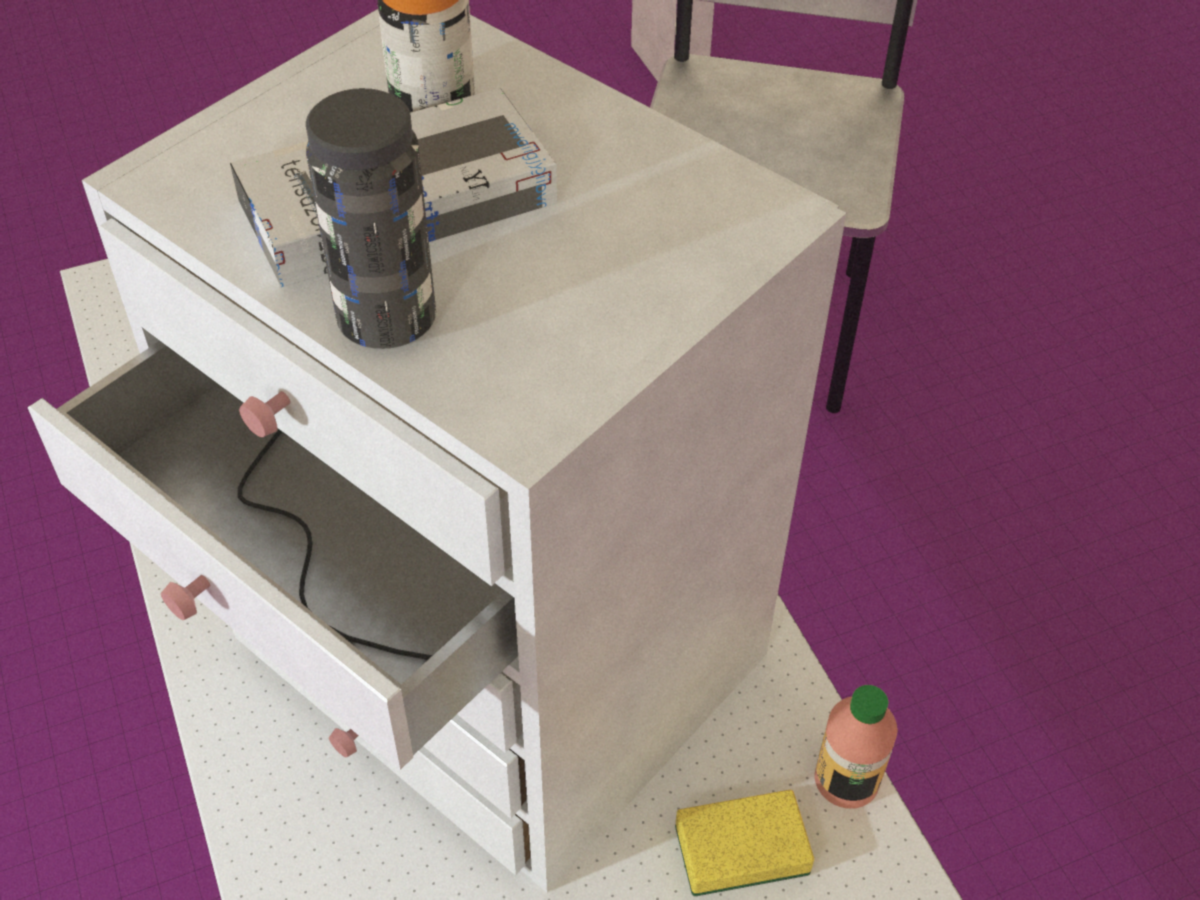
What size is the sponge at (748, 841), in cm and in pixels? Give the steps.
Actual span: about 10.8 cm
Endpoints: (682, 853), (805, 831)
Span in pixels = sqrt((805 - 682)^2 + (853 - 831)^2) = 125 px
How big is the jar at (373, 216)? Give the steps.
Actual span: about 15.6 cm
Endpoints: (352, 89), (395, 346)
Span in pixels = sqrt((395 - 352)^2 + (346 - 89)^2) = 261 px
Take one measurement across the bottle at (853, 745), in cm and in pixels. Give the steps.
Actual span: about 5.7 cm
Endpoints: (823, 737), (889, 755)
Span in pixels = sqrt((889 - 823)^2 + (755 - 737)^2) = 68 px
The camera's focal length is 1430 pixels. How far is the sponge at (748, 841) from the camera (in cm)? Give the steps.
Distance = focal length * actual span / span in pixels = 1430 * 10.8 / 125 = 123.6 cm
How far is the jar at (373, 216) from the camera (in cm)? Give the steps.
Distance = focal length * actual span / span in pixels = 1430 * 15.6 / 261 = 85.5 cm
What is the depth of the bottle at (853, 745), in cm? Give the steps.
Distance = focal length * actual span / span in pixels = 1430 * 5.7 / 68 = 119.9 cm
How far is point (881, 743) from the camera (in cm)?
120.3
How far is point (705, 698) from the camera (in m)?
1.29
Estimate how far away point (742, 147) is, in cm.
246.8
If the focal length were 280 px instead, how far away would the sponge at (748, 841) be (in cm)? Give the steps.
Distance = focal length * actual span / span in pixels = 280 * 10.8 / 125 = 24.2 cm
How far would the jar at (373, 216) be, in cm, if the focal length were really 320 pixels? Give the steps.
Distance = focal length * actual span / span in pixels = 320 * 15.6 / 261 = 19.1 cm
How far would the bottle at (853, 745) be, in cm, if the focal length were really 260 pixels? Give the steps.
Distance = focal length * actual span / span in pixels = 260 * 5.7 / 68 = 21.8 cm
